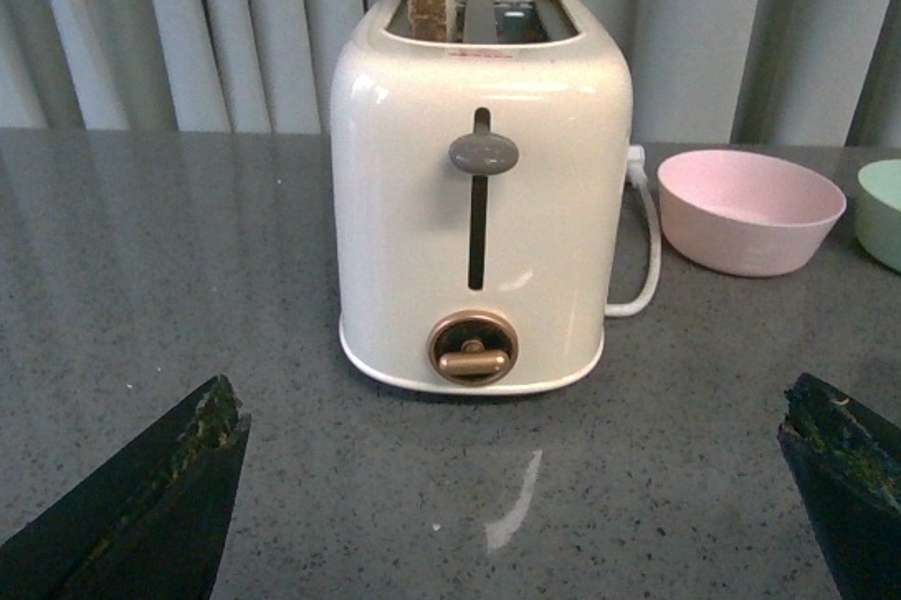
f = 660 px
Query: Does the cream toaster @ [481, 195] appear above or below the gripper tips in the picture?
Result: above
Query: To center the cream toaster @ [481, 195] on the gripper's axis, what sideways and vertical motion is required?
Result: right by 6 mm and down by 40 mm
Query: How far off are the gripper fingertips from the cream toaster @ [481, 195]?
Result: around 155 mm
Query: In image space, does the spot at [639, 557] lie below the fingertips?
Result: yes
